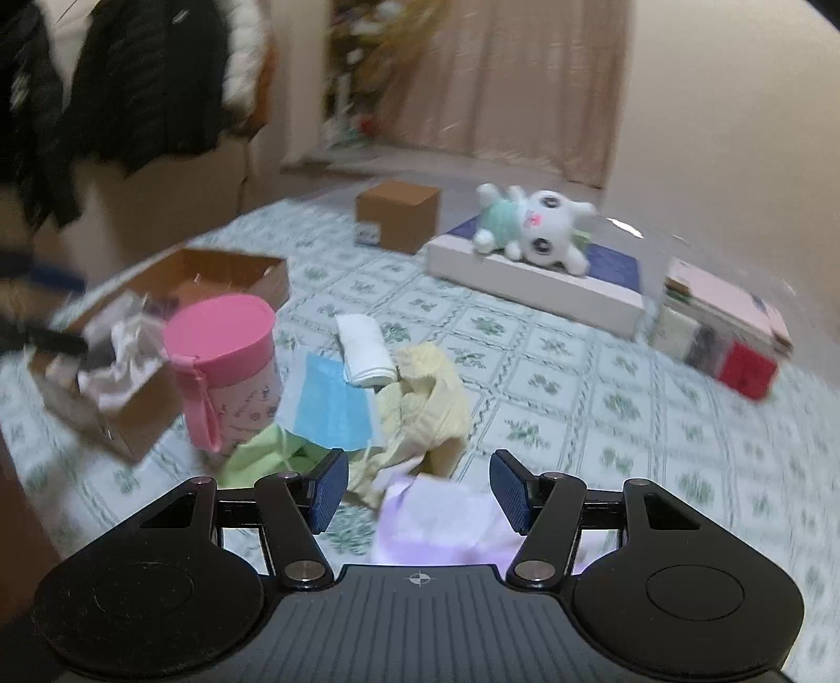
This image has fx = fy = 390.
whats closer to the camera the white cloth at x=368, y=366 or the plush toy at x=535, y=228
the white cloth

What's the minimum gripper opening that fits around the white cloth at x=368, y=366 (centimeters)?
around 4.7 cm

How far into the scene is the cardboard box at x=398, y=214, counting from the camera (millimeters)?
around 678 mm

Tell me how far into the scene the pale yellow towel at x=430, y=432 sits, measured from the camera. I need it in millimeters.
around 273 mm

